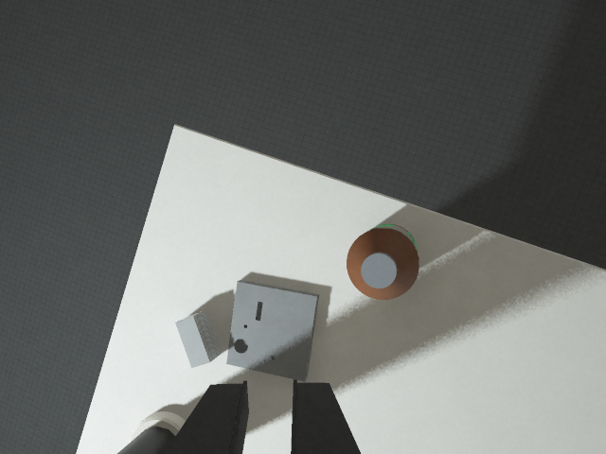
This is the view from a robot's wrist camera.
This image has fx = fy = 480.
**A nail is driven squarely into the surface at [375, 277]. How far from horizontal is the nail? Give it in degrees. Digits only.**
90

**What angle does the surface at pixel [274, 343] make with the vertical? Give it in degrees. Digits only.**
90

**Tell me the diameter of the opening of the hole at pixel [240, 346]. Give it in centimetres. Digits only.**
2

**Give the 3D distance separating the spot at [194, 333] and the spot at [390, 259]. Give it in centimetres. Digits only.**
30

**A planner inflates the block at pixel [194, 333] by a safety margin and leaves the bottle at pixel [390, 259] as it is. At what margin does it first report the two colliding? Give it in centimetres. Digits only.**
21

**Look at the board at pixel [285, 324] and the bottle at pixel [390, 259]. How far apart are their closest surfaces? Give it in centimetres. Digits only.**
6

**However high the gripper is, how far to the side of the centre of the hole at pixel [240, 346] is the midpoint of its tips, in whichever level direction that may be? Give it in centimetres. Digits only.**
21

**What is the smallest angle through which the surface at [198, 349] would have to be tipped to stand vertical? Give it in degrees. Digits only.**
90

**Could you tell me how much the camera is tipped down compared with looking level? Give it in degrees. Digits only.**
77

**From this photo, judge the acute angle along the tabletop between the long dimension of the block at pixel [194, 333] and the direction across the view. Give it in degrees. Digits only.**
69

